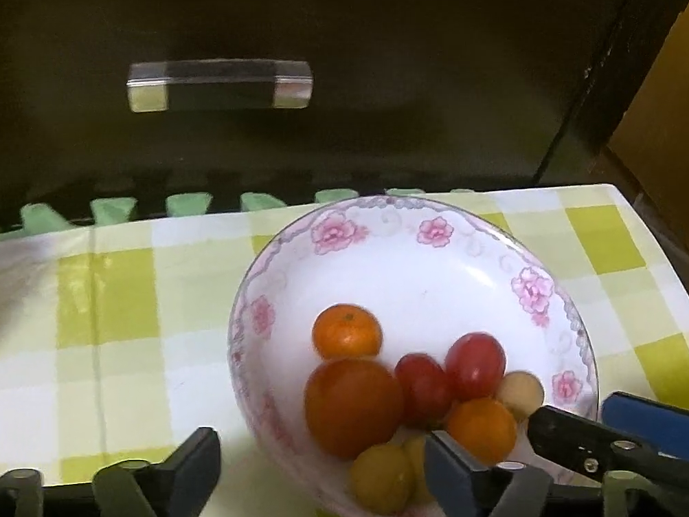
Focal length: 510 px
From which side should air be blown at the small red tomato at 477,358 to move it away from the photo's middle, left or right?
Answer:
Left.
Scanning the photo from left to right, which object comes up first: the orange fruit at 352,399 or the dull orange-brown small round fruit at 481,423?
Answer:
The orange fruit.
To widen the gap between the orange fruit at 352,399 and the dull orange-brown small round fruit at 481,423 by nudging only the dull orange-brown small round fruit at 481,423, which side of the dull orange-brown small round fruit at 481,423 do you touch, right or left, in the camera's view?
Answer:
Left.
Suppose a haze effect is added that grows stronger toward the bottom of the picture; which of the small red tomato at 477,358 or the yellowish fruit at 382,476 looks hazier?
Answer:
The yellowish fruit.
